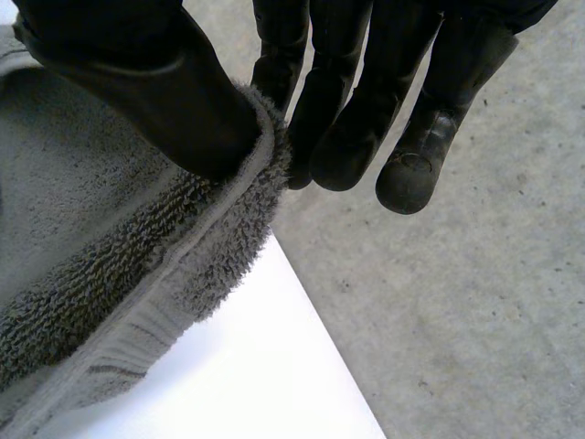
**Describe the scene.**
A black robotic hand reaches in from the top of the view, with its thumb against the edge of a thick grey towel. The towel lies over a bright white surface on the left, and a speckled grey floor fills the right side.

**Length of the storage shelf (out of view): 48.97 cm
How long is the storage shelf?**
The storage shelf is 48.97 cm long.

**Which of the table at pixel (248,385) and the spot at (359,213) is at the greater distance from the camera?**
The farther one is the spot at (359,213).

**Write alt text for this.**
A black robotic hand beside a grey towel, above a white surface and a speckled grey floor.

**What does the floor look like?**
The floor is a speckled, light grey surface that looks like concrete.

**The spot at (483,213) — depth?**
0.555m from the camera.

